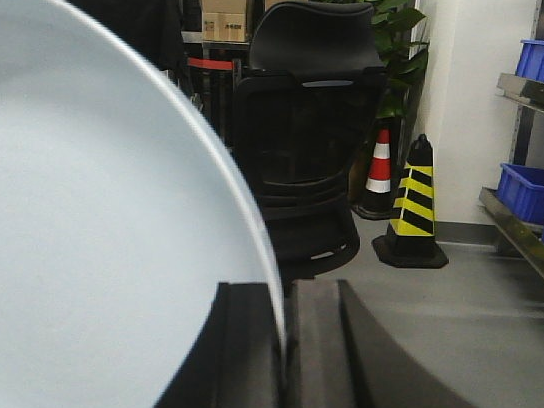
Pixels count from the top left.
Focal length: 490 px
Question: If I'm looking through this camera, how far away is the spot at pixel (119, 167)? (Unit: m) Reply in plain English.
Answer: Looking through the camera, the spot at pixel (119, 167) is about 0.155 meters away.

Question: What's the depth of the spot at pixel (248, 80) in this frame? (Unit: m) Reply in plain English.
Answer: The photo places the spot at pixel (248, 80) at a depth of 1.351 meters.

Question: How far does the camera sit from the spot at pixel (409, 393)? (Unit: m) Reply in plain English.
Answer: The spot at pixel (409, 393) appears at a camera distance of 0.075 meters.

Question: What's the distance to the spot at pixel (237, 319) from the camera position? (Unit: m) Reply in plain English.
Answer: The spot at pixel (237, 319) has a depth from the camera of 0.095 meters.

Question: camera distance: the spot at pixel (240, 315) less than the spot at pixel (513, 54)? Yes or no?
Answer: yes

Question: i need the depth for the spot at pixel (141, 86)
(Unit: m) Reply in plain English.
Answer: Relative to the camera, the spot at pixel (141, 86) sits at a depth of 0.133 meters.

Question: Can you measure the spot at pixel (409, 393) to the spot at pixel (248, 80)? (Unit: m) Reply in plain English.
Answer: The estimated distance from the spot at pixel (248, 80) to the spot at pixel (409, 393) is 1.327 meters.

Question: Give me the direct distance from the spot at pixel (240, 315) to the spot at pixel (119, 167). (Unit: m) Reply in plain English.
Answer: The straight-line distance between the spot at pixel (240, 315) and the spot at pixel (119, 167) is 0.078 meters.

